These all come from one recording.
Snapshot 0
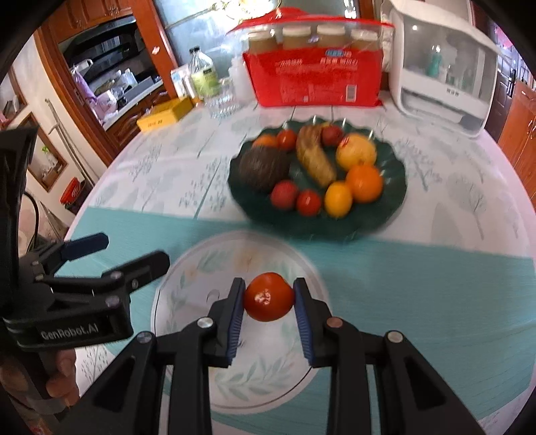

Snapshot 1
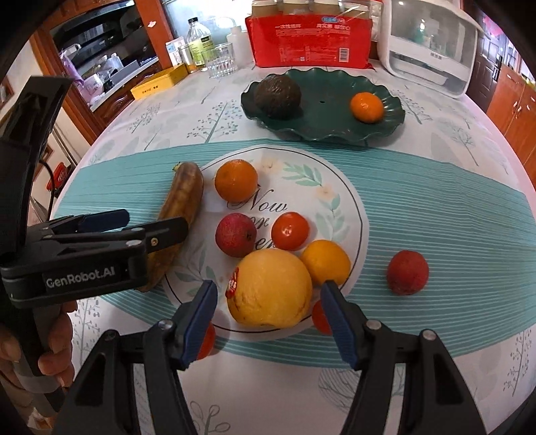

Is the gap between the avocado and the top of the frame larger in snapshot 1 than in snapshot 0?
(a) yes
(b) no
b
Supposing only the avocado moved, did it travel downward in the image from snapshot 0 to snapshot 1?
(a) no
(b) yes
a
